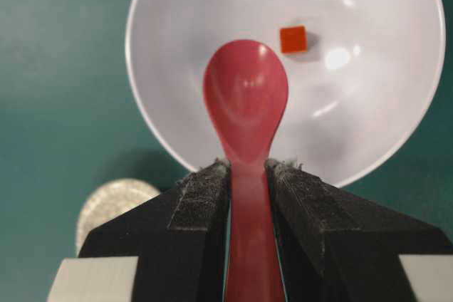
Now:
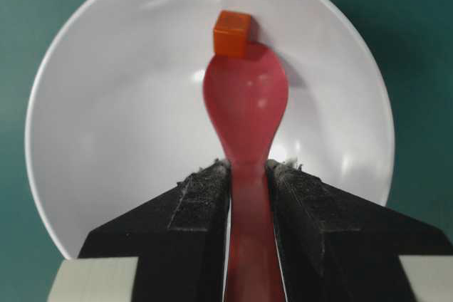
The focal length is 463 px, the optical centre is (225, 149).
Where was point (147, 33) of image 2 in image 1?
out of view
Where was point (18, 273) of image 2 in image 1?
[66, 156]
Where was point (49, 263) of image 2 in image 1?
[96, 151]
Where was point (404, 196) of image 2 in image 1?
[422, 135]
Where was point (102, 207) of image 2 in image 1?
[168, 88]
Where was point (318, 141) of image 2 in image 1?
[359, 67]
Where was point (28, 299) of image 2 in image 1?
[70, 181]
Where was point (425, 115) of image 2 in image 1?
[452, 67]
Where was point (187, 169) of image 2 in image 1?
hidden
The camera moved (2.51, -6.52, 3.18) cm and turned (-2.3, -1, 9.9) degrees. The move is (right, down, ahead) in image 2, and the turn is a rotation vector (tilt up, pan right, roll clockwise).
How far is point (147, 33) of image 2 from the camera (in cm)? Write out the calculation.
Match in image 1: out of view, so can't triangulate
Depth by eye ≈ 21.4 cm
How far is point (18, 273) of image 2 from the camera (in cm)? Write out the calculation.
Match in image 1: (66, 156)
Lens distortion: small
Corrected for the turn = (66, 156) rotated by (2.3, 1, -9.9) degrees = (77, 164)
Shift in y = 164 - 273 = -109 px
Pixels from centre = 164 - 149 = 15 px
Depth = (focal length * move down - pixels from centre * move ahead) / shift = (463 * (-6.52) - 15 * 3.18) / (-109) = (-3018.76 - 47.7) / (-109) = -3066.46 / (-109) = 28.1 cm
